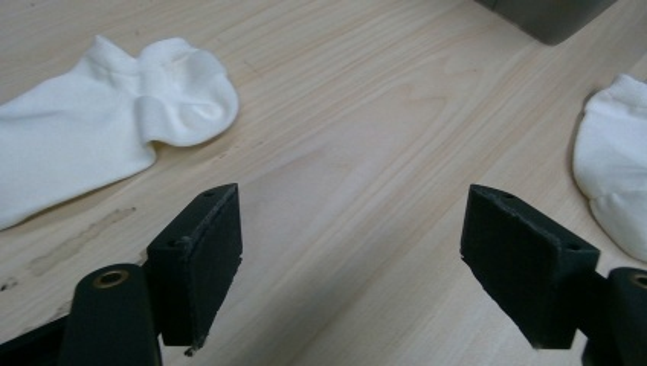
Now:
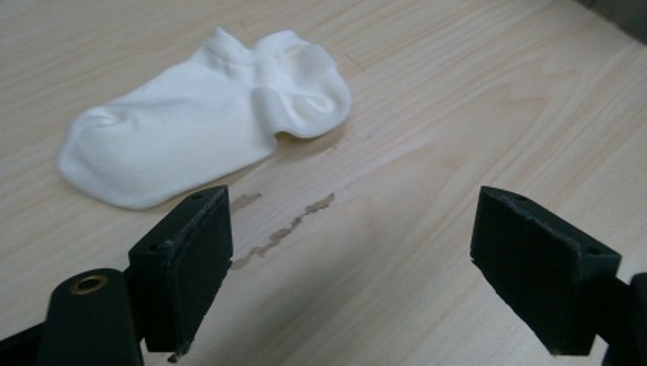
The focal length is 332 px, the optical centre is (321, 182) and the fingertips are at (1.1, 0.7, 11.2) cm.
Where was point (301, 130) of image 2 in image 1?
[180, 138]
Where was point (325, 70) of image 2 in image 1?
[213, 77]
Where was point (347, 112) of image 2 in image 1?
[232, 117]
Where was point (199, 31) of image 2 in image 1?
[88, 41]
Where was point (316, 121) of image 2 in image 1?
[199, 128]
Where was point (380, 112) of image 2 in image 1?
[275, 116]
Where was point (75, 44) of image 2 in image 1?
out of view
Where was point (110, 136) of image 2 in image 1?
out of view
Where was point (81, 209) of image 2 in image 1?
out of view
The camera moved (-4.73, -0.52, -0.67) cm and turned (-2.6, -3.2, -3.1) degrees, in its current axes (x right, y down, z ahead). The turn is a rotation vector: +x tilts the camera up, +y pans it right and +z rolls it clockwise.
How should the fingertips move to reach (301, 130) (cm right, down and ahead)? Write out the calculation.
In image 1: (180, 138)
Lens distortion: small
Without the rotation = (180, 138) rotated by (2.6, 3.2, 3.1) degrees = (203, 117)
Disparity in x = 203 − 301 = -98 px
Pixels from centre = 203 − 321 = -118 px
Depth = (focal length × move right − pixels from centre × move ahead) ÷ disparity = (332 × (-4.73) − (-118) × (-0.67)) ÷ (-98) = (-1570.36 − 79.06) ÷ (-98) = -1649.42 ÷ (-98) = 16.8 cm
Right of the camera = (x − centre x) × depth ÷ focal length = (301 − 321) × 16.8 ÷ 332 = -1.0 cm
Down from the camera = (y − centre y) × depth ÷ focal length = (130 − 182) × 16.8 ÷ 332 = -2.6 cm
Offset = (right, down, depth) − fingertips = (-1.0, -2.6, 16.8) − (1.1, 0.7, 11.2) = (-2.1, -3.3, 5.6) cm
Between the fingers? no
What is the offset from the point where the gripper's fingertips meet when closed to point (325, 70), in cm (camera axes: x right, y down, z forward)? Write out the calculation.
In image 1: (213, 77)
Lens distortion: small
Without the rotation = (213, 77) rotated by (2.6, 3.2, 3.1) degrees = (238, 57)
Disparity in x = 238 − 325 = -87 px
Pixels from centre = 238 − 321 = -83 px
Depth = (focal length × move right − pixels from centre × move ahead) ÷ disparity = (332 × (-4.73) − (-83) × (-0.67)) ÷ (-87) = (-1570.36 − 55.61) ÷ (-87) = -1625.97 ÷ (-87) = 18.7 cm
Right of the camera = (x − centre x) × depth ÷ focal length = (325 − 321) × 18.7 ÷ 332 = 0.2 cm
Down from the camera = (y − centre y) × depth ÷ focal length = (70 − 182) × 18.7 ÷ 332 = -6.3 cm
Offset = (right, down, depth) − fingertips = (0.2, -6.3, 18.7) − (1.1, 0.7, 11.2) = (-0.9, -7.0, 7.5) cm
Between the fingers? no
